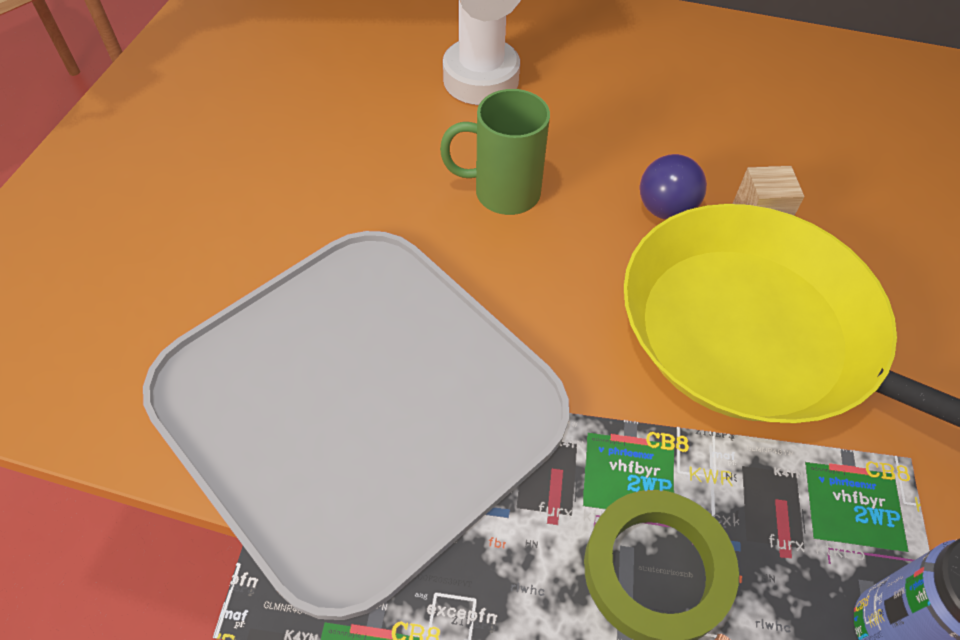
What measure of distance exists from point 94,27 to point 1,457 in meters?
1.834

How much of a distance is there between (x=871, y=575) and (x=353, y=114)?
0.693 meters

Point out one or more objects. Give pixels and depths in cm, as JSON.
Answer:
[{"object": "tray", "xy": [354, 419], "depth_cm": 65.0}, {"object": "mug", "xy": [503, 155], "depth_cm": 72.5}]

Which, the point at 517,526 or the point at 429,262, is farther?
the point at 429,262

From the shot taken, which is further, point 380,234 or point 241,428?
point 380,234

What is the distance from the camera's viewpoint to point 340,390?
0.666m

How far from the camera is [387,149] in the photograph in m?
0.846

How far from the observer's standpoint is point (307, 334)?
0.699 metres

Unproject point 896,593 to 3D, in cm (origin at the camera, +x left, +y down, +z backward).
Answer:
(-27.9, 18.3, -50.6)

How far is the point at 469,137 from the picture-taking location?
0.859 meters

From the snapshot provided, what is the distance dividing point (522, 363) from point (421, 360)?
92 mm

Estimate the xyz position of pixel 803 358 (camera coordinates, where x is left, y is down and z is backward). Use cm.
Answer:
(-29.7, 3.5, -69.3)

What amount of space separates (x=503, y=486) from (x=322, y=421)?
16.6cm

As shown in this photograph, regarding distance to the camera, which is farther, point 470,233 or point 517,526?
point 470,233

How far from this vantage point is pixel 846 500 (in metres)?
0.619

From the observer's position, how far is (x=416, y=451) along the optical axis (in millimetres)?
634

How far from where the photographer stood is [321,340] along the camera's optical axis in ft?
2.282

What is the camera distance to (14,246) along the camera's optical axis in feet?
2.488
